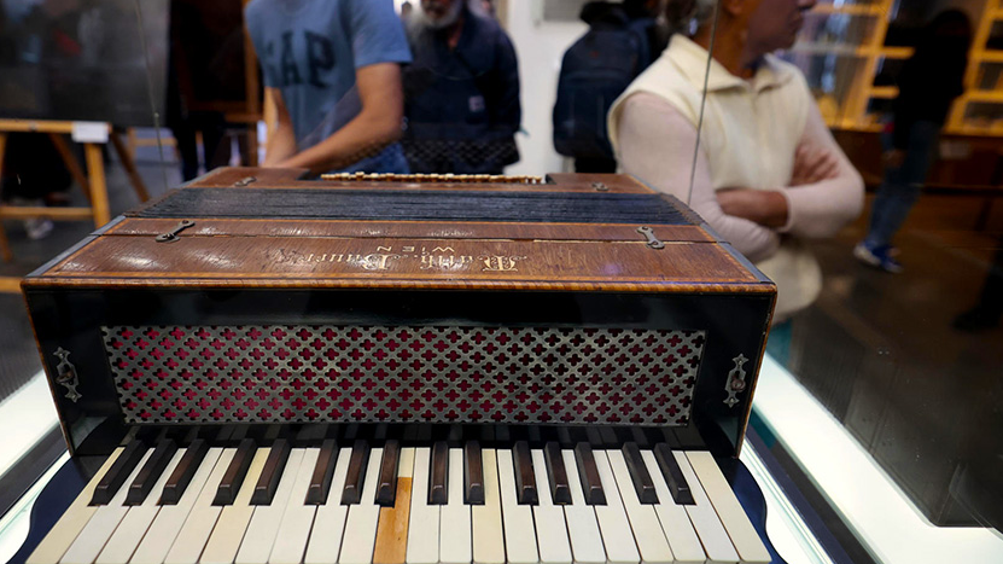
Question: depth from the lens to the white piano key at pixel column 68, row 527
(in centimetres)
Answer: approx. 35.2 cm

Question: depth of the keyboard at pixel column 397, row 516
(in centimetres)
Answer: approx. 35.7 cm

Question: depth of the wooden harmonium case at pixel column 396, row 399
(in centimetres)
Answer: approx. 40.2 cm

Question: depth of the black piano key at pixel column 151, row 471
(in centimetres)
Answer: approx. 38.2 cm

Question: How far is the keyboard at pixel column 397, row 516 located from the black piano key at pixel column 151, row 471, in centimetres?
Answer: approx. 13.9 cm

